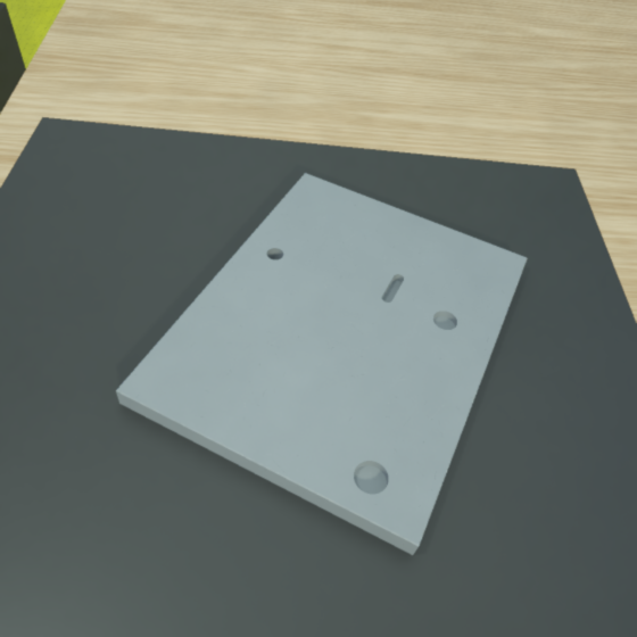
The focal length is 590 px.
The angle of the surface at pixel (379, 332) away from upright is 90°.
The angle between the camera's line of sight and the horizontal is 51°.
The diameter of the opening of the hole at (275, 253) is 0.01 m.
